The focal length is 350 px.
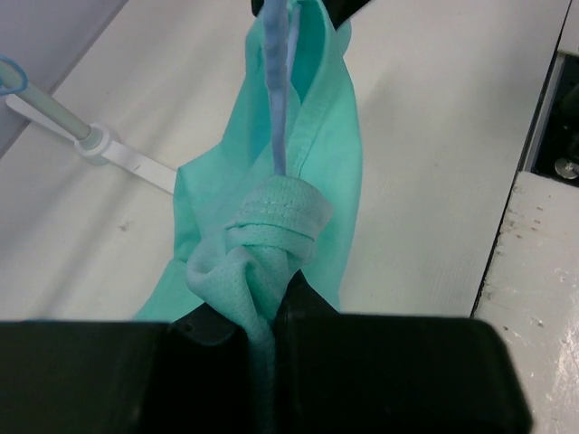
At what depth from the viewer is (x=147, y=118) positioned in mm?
545

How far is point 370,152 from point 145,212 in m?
0.32

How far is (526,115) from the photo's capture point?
0.47 m

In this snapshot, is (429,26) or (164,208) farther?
(429,26)

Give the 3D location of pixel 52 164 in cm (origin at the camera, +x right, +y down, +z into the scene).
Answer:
(-35.7, -8.9, 53.6)

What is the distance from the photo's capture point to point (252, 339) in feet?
0.28

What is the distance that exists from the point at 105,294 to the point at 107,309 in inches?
0.80

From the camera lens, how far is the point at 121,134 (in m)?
0.54

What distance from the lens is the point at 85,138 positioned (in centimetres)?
49.4

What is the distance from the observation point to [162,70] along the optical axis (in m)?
0.58

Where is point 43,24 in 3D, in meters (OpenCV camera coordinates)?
(-0.390, -0.318, 0.563)

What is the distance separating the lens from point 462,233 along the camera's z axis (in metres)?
0.43

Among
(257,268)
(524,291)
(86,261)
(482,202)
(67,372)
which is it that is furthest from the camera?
(86,261)

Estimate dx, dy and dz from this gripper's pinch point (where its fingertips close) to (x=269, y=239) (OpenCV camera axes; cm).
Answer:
(0.1, -1.2, -5.1)

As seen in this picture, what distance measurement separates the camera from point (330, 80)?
17.5 centimetres

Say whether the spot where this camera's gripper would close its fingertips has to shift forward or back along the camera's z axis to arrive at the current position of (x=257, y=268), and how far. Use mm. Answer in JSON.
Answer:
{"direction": "back", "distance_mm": 55}

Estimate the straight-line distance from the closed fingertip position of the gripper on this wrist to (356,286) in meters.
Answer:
0.29

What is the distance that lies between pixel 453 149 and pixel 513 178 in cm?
8.1

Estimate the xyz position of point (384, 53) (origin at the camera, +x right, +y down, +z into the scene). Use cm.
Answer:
(15.1, -25.7, 53.5)

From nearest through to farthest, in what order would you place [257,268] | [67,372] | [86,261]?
[67,372] → [257,268] → [86,261]

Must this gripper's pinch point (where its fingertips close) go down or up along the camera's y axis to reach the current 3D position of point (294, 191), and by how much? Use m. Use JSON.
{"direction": "up", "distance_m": 0.026}

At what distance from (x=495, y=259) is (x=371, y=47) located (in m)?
0.36

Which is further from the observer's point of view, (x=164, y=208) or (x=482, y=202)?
(x=164, y=208)

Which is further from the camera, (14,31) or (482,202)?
(14,31)

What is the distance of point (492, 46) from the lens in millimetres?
517

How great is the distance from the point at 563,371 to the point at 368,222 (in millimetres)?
254

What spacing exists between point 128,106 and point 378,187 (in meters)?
0.41
